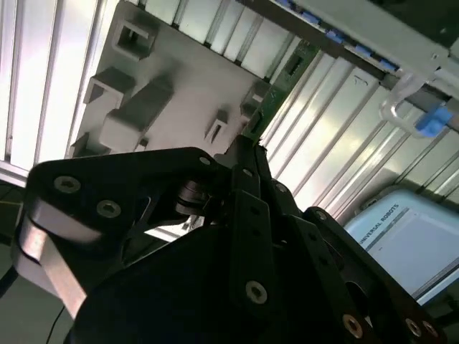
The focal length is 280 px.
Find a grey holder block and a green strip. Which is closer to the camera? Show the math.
Grey holder block: pixel (134, 36), depth ~ 30.2 cm
Green strip: pixel (305, 53), depth ~ 15.4 cm
Depths: 15.4 < 30.2
Answer: green strip
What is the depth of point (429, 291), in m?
0.486
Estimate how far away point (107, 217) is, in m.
0.069
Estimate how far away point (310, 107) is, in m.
0.352
